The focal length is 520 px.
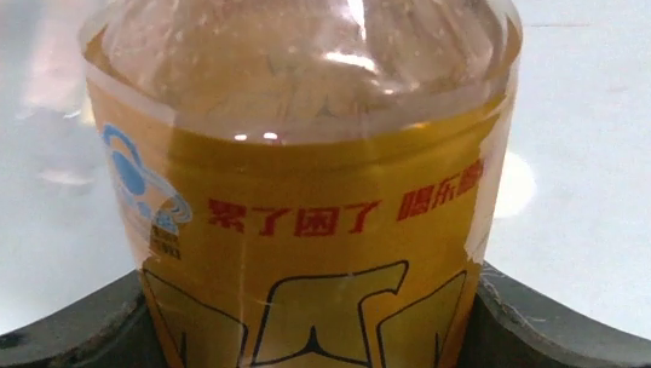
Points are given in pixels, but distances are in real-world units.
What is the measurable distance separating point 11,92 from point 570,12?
1.842 ft

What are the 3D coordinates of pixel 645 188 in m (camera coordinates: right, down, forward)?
(0.165, 0.002, 0.264)

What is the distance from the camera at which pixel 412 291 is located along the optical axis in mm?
78

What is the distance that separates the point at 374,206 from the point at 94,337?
0.046 meters

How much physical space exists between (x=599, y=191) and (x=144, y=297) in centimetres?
25.5

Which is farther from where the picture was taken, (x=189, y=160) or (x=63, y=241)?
(x=63, y=241)

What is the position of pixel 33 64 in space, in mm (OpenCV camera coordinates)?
(-312, -127, 555)

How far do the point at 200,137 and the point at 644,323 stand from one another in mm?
278

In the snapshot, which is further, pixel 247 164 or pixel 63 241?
pixel 63 241

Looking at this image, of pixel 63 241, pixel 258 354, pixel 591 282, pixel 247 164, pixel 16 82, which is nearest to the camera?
pixel 247 164

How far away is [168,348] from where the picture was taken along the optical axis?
9.3cm

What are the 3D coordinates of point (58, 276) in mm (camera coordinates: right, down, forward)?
(-259, 90, 506)

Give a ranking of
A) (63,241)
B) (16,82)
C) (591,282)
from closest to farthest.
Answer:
(591,282) → (63,241) → (16,82)

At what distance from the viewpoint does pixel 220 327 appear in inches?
3.10

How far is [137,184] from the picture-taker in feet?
0.230

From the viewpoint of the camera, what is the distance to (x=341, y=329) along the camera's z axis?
0.078 m

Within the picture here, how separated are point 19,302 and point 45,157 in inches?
5.96

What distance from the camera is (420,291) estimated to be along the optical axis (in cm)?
7.9

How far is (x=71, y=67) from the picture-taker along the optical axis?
0.440m

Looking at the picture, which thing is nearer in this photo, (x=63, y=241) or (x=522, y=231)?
(x=522, y=231)

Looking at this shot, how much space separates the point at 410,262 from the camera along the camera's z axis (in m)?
0.073

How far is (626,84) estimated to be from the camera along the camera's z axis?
0.272 meters
